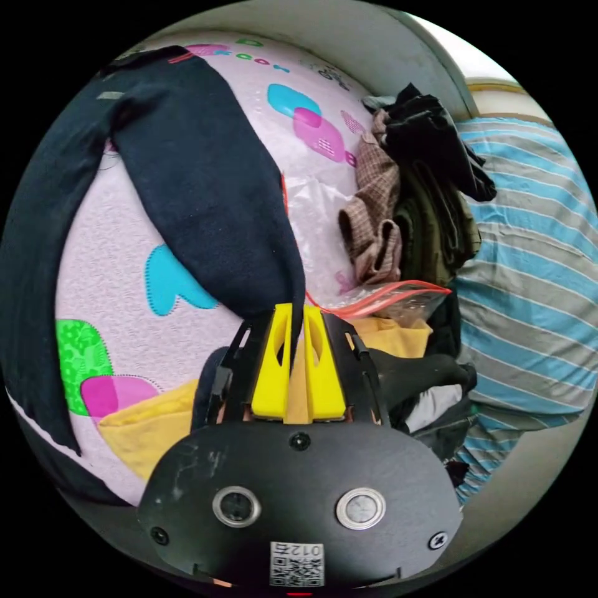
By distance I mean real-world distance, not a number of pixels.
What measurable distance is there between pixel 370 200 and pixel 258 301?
0.964 ft

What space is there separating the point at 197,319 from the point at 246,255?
0.104 metres

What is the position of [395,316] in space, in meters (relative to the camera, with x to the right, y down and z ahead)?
(0.230, 0.028, 0.389)

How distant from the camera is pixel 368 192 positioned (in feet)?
0.977

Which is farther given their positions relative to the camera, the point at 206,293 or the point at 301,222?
the point at 301,222

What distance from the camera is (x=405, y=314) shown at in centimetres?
38.2

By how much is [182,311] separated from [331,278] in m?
0.245

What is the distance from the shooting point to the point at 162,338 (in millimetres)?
177

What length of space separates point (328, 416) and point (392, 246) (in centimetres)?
28.5

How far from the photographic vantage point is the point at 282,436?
0.045 meters

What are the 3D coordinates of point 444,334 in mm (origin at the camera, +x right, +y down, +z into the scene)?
(530, 109, 511)

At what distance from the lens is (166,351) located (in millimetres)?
180

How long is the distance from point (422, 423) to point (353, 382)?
24.68 inches

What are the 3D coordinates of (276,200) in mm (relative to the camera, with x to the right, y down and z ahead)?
(-34, -148, 223)

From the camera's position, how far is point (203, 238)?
7.56 inches

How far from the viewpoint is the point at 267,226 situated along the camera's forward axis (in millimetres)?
224

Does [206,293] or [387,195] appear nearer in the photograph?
[206,293]

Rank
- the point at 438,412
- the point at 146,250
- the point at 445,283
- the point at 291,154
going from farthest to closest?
the point at 438,412 → the point at 445,283 → the point at 291,154 → the point at 146,250

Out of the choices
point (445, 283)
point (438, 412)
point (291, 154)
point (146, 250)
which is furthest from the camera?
point (438, 412)

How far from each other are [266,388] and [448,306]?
743mm

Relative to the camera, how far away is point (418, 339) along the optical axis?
37.7 centimetres

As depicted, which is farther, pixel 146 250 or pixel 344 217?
pixel 344 217

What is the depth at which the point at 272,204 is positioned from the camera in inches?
8.69
